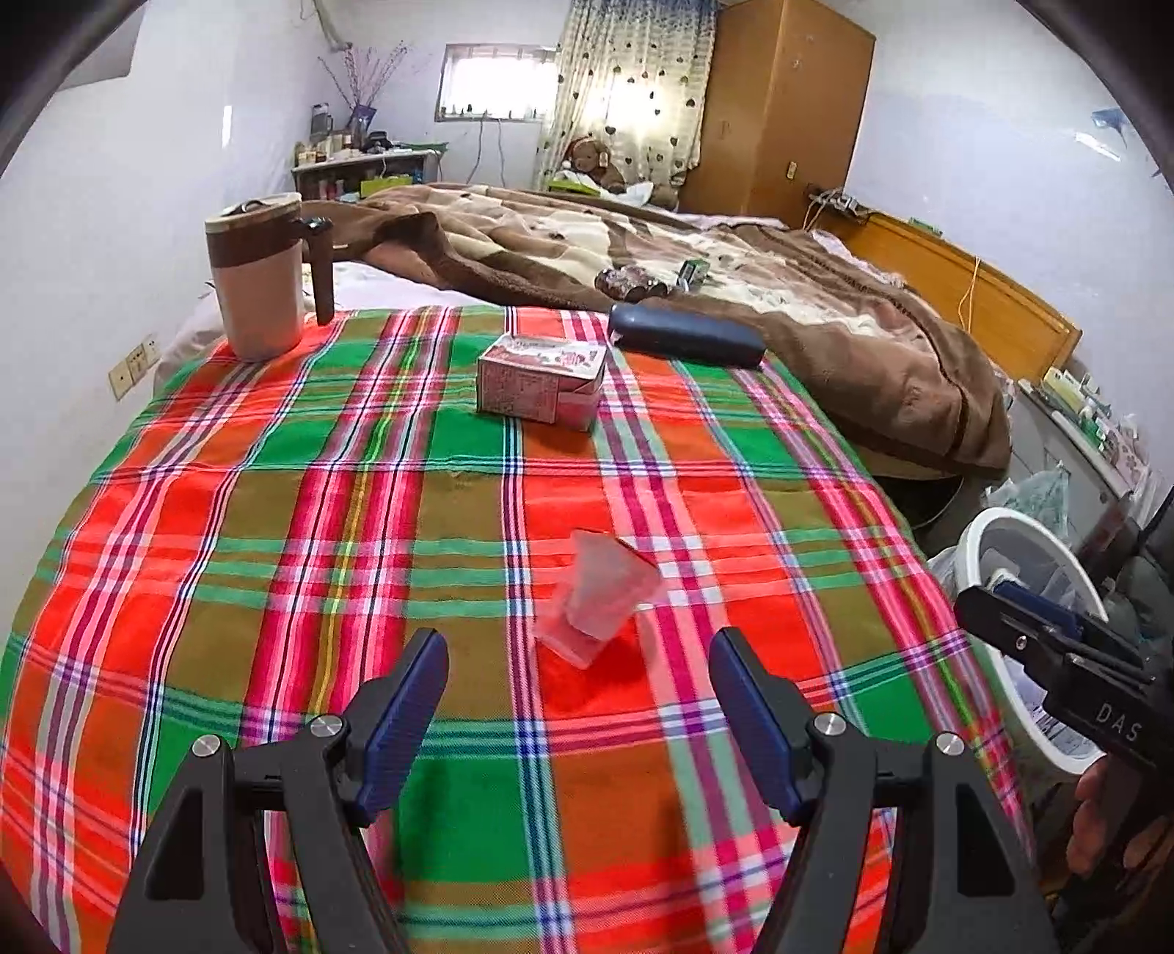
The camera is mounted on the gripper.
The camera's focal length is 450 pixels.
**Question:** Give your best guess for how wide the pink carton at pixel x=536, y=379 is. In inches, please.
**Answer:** Around 2.8 inches across.

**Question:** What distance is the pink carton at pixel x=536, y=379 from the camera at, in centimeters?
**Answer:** I'd say 24.4 centimeters.

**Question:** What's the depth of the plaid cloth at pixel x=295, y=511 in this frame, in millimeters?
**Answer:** The plaid cloth at pixel x=295, y=511 sits about 189 millimeters away.

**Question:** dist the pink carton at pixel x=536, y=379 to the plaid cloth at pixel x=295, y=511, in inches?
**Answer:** Close to 5.8 inches.

